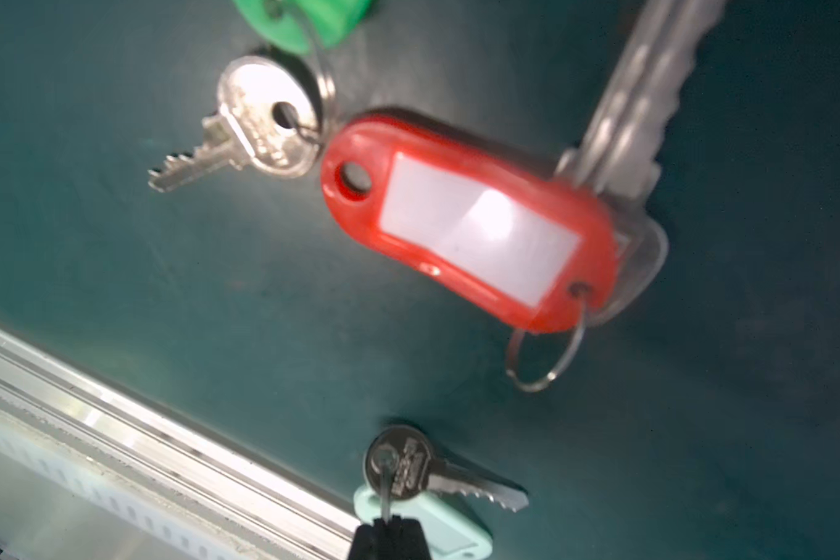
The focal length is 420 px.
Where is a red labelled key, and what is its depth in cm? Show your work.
Location: (503, 233)
Edges: (322, 170), (614, 284)
Apparent span = sqrt((614 - 322)^2 + (284 - 170)^2) = 313 px
Physical span ≈ 5.1 cm
Depth = focal length * physical span / apparent span = 420 * 5.1 / 313 = 6.8 cm
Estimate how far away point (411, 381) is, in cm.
10.0
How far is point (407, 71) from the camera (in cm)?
6.3
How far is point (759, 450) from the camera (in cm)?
8.1
